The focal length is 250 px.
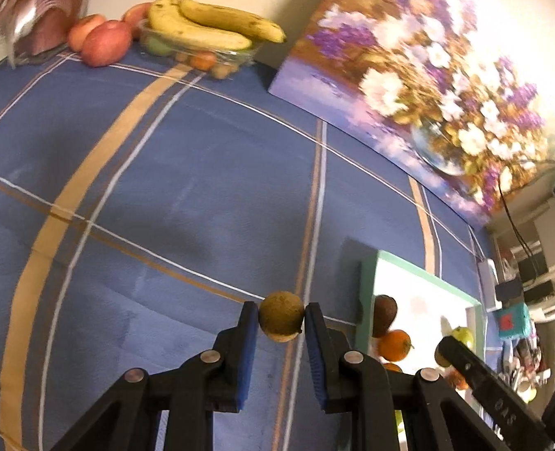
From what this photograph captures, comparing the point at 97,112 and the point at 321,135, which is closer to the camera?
the point at 97,112

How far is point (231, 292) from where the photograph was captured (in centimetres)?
19.5

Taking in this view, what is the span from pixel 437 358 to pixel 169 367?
0.720ft

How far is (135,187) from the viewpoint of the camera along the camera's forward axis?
196 millimetres

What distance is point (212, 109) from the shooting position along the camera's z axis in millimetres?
277

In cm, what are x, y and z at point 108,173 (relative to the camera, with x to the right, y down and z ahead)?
(-15.3, -5.0, 18.9)

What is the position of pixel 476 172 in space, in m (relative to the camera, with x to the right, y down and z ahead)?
(0.405, -0.117, 0.389)

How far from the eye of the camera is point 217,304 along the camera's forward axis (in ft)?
0.609

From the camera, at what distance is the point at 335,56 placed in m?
0.296

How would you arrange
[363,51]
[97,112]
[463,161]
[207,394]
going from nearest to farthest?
[207,394], [97,112], [363,51], [463,161]

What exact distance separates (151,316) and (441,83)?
1.557 feet

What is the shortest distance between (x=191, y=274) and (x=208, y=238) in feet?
0.113

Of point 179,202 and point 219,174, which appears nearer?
point 179,202

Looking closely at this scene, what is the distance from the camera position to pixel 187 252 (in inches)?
7.63

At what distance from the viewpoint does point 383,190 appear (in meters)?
0.351

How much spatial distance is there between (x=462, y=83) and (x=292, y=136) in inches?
12.01

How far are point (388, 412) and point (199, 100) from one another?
1.081 ft

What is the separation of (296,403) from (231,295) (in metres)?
0.108

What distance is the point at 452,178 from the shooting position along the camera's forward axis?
1.351 feet

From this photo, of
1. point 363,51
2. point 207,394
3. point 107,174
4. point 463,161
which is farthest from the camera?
point 463,161

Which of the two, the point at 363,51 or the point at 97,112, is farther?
the point at 363,51

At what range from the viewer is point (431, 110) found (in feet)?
1.075

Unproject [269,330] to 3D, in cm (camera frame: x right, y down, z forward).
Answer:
(-0.4, 5.0, 11.3)
